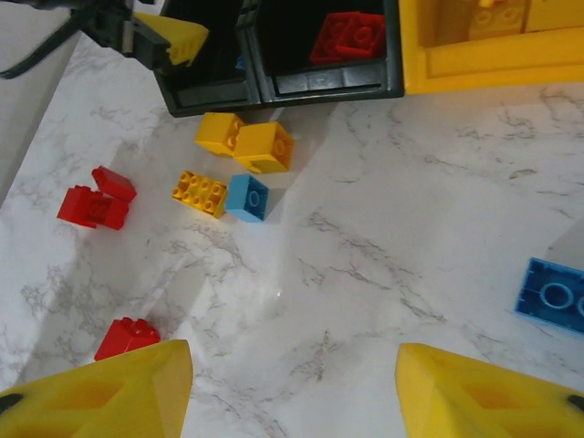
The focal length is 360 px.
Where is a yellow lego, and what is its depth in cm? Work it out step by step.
Location: (265, 148)
Opposite edges: (236, 147), (293, 147)
Size in the image = 293 - 236 = 57 px
Actual size ~ 5.0 cm
Depth = focal length * actual size / size in the image = 360 * 5.0 / 57 = 31.6 cm
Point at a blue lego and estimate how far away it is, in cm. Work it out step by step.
Location: (552, 289)
Opposite edges: (549, 321), (566, 266)
Size in the image = sqrt((566 - 549)**2 + (321 - 266)**2) = 58 px
Actual size ~ 3.0 cm
Depth = focal length * actual size / size in the image = 360 * 3.0 / 58 = 18.6 cm
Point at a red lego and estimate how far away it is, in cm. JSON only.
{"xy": [114, 184], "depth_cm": 38.5}
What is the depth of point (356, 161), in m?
0.288
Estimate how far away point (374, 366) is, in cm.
23.3
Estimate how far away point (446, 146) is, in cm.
25.7
